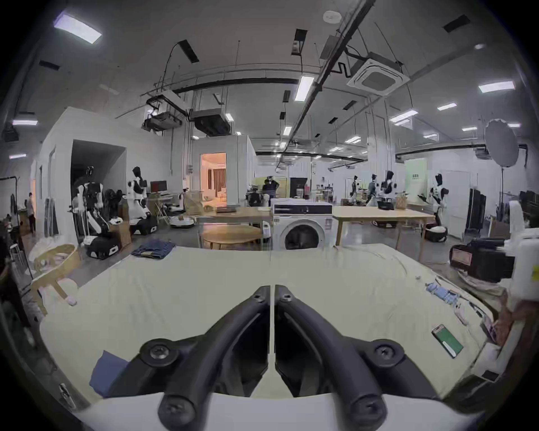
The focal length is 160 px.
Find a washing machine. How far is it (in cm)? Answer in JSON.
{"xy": [302, 223], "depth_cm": 148.1}
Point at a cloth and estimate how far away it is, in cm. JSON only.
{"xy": [156, 249], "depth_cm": 88.5}
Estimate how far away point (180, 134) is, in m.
4.962
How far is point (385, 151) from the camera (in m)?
5.063
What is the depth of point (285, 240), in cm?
153.4
